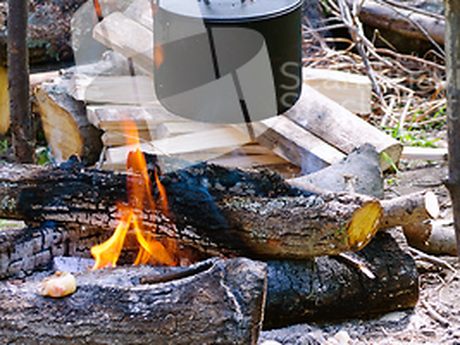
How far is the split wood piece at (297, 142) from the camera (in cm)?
353.5
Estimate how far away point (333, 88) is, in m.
3.980
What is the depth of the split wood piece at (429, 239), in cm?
322.5
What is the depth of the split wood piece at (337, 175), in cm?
312.5
